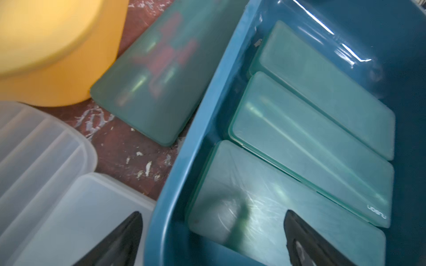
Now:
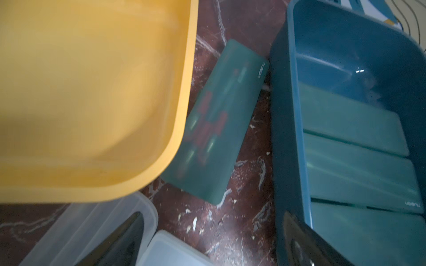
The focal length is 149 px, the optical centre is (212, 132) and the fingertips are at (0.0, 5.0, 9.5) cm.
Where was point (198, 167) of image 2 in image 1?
[148, 96]
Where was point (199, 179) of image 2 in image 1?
[149, 110]
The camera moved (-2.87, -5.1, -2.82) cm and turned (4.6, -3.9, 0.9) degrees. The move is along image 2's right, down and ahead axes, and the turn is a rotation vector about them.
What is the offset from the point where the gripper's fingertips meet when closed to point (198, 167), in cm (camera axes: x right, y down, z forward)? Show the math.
In image 1: (148, 96)
Lens distortion: small, but non-square pixels can throw off triangulation
Estimated depth: about 15.5 cm
Right of the camera: about -1.5 cm
Down from the camera: about 3.4 cm
Offset = (right, down, depth) - fingertips = (-1.5, 3.4, 15.5) - (0.0, 5.0, 9.5) = (-1.5, -1.6, 6.0) cm
Would closing now pinch that exact spot? no
